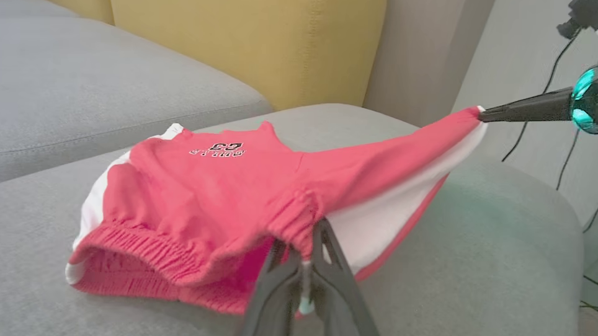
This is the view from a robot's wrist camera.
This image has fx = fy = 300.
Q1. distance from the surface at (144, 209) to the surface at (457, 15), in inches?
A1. 32.6 inches or so.

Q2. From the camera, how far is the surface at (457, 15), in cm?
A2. Maybe 74.7 centimetres.

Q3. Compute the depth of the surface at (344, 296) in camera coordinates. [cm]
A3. That's 7.0 centimetres.

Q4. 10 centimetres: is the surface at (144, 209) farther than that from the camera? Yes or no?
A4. yes

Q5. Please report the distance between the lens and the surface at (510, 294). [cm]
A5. The surface at (510, 294) sits about 24.8 centimetres away.

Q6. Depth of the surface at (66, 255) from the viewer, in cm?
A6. About 20.4 centimetres from the camera.

